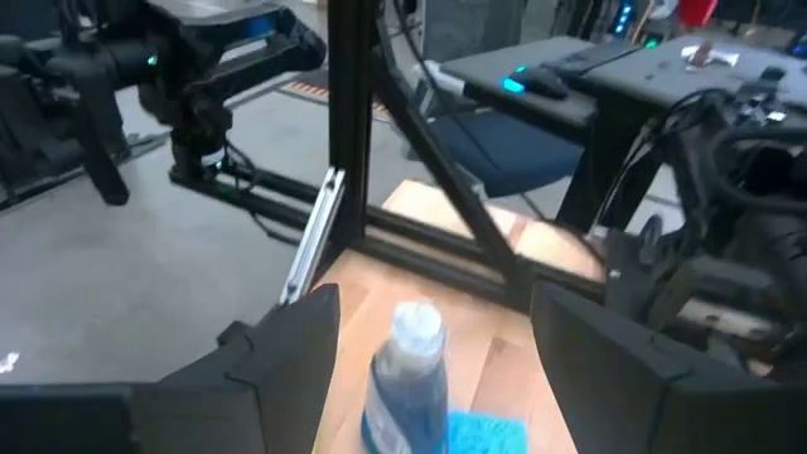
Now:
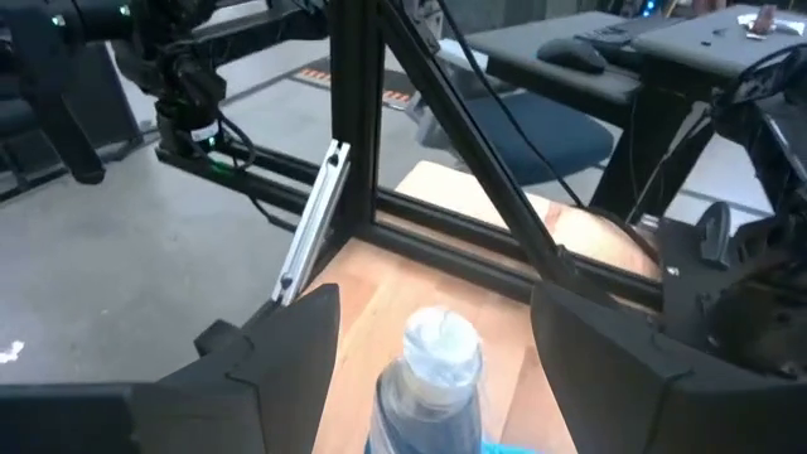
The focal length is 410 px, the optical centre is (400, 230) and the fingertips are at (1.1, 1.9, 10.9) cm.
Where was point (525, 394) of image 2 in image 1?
[490, 374]
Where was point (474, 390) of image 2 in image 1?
[440, 357]
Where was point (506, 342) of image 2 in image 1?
[477, 334]
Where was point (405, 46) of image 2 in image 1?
[390, 95]
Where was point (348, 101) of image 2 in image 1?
[343, 133]
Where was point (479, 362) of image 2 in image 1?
[443, 336]
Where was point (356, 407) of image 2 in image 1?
[352, 387]
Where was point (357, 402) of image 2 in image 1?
[355, 383]
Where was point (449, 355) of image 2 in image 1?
[423, 332]
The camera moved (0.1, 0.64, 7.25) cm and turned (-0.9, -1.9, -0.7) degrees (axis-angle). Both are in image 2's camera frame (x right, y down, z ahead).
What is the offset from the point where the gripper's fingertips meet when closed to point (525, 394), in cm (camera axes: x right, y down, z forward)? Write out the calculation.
In image 1: (490, 374)
Lens distortion: small
With the camera's turn undone = (490, 374) rotated by (0.9, 1.9, 0.7) degrees = (502, 369)
Disparity in y = 369 − 394 = -25 px
Pixels from centre = 369 − 230 = 139 px
Depth = (focal length × move down − pixels from centre × move ahead) / disparity = (410 × 0.64 − 139 × 7.25) / (-25) = (262.4 − 1007.75) / (-25) = -745.35 / (-25) = 29.8 cm
Right of the camera = (x − centre x) × depth / focal length = (525 − 400) × 29.8 / 410 = 9.1 cm
Down from the camera = (y − centre y) × depth / focal length = (394 − 230) × 29.8 / 410 = 11.9 cm
From the fingertips = (right, down, depth) − fingertips = (9.1, 11.9, 29.8) − (1.1, 1.9, 10.9) = (8.0, 10.0, 18.9) cm
Between the fingers? no
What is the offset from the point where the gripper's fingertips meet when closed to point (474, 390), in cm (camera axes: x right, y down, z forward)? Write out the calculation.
In image 1: (440, 357)
Lens distortion: small
With the camera's turn undone = (440, 357) rotated by (0.9, 1.9, 0.7) degrees = (452, 351)
Disparity in y = 351 − 390 = -39 px
Pixels from centre = 351 − 230 = 121 px
Depth = (focal length × move down − pixels from centre × move ahead) / disparity = (410 × 0.64 − 121 × 7.25) / (-39) = (262.4 − 877.25) / (-39) = -614.85 / (-39) = 15.8 cm
Right of the camera = (x − centre x) × depth / focal length = (474 − 400) × 15.8 / 410 = 2.9 cm
Down from the camera = (y − centre y) × depth / focal length = (390 − 230) × 15.8 / 410 = 6.2 cm
From the fingertips = (right, down, depth) − fingertips = (2.9, 6.2, 15.8) − (1.1, 1.9, 10.9) = (1.8, 4.3, 4.9) cm
Between the fingers? no
